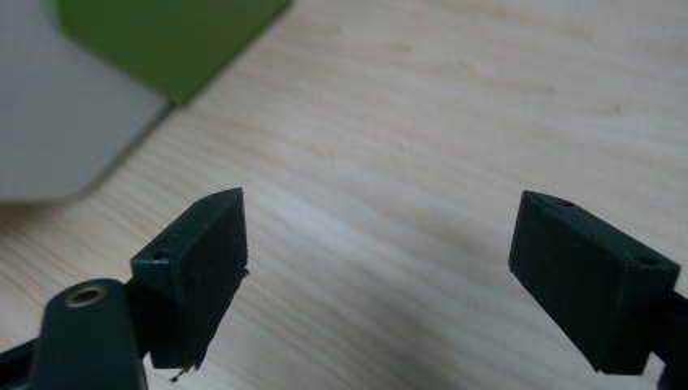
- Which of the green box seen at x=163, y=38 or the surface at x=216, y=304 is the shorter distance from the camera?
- the surface at x=216, y=304
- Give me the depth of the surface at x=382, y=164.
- approximately 0.173 metres
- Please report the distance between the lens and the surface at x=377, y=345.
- approximately 0.130 metres
